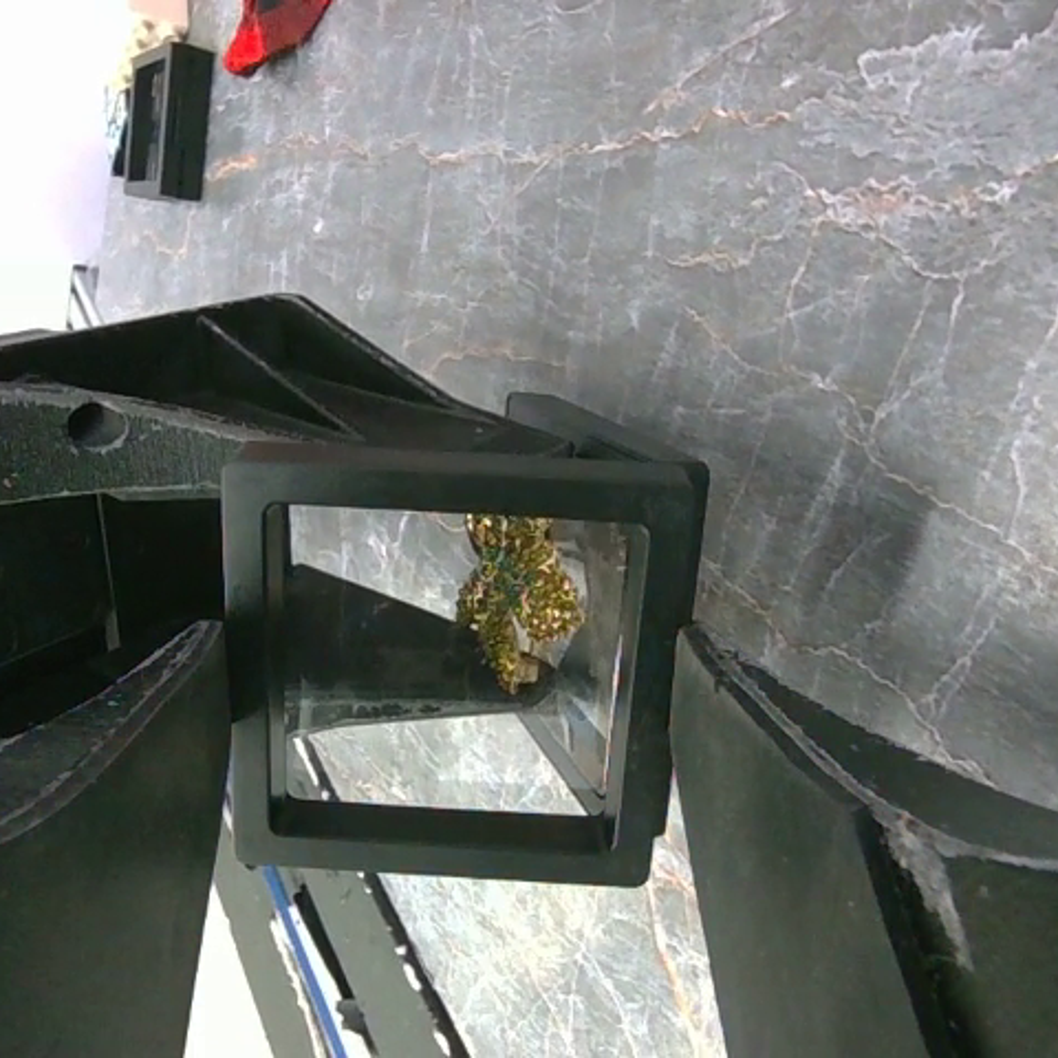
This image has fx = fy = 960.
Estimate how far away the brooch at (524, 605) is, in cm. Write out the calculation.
Physical span ≈ 2.0 cm
Edge pixels: (459, 599), (579, 611)
Span in pixels = sqrt((579 - 459)^2 + (611 - 599)^2) = 121 px
Depth = focal length * physical span / span in pixels = 960 * 2.0 / 121 = 15.9 cm
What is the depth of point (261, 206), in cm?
38.9
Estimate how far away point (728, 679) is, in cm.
11.5
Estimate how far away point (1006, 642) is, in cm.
13.4
